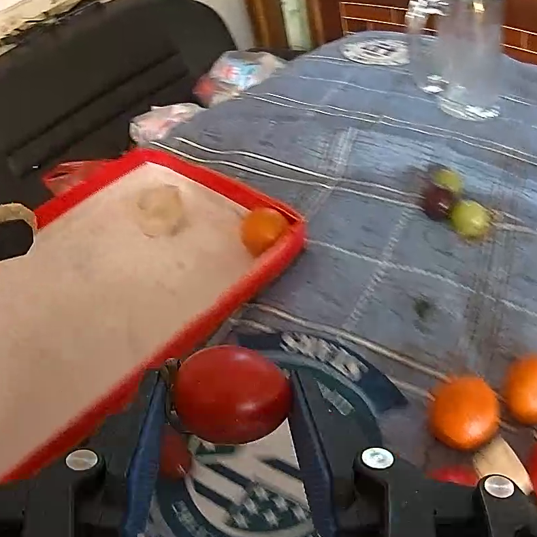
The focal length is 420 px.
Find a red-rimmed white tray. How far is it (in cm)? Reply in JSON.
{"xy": [8, 370], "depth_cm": 26.0}
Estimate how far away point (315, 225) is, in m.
0.316
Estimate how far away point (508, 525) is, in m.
0.050
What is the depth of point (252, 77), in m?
0.990
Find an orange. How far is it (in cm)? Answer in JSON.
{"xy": [465, 410], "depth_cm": 16.5}
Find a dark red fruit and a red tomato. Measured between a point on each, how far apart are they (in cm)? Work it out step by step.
Dark red fruit: at (439, 201), depth ≈ 28.2 cm
Red tomato: at (231, 395), depth ≈ 10.6 cm
Gap across the image ≈ 18.0 cm
Depth gap = 28.2 - 10.6 = 17.6 cm
Total distance = √(gap across the image² + depth gap²) = √(18.0² + 17.6²) = 25.2 cm
